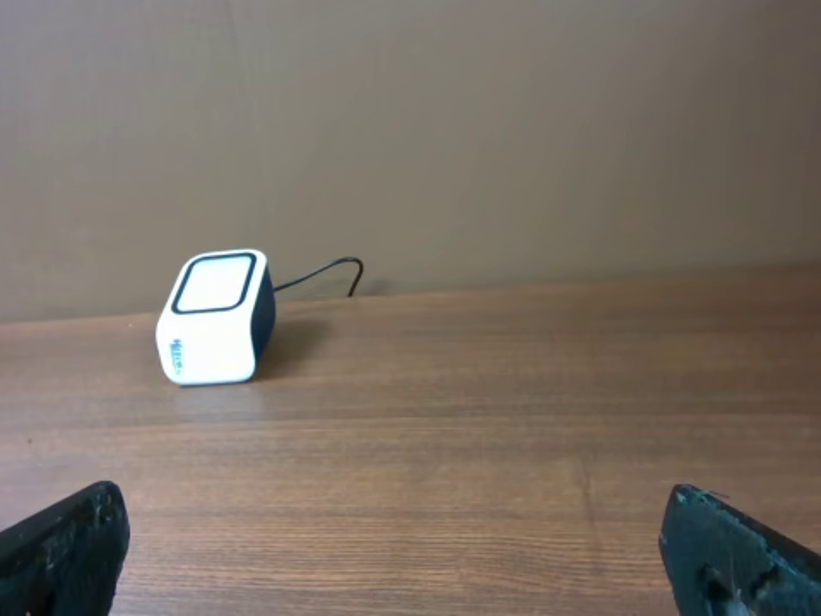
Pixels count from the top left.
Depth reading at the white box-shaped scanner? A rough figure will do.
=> 0.49 metres
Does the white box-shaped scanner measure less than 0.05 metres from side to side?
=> no
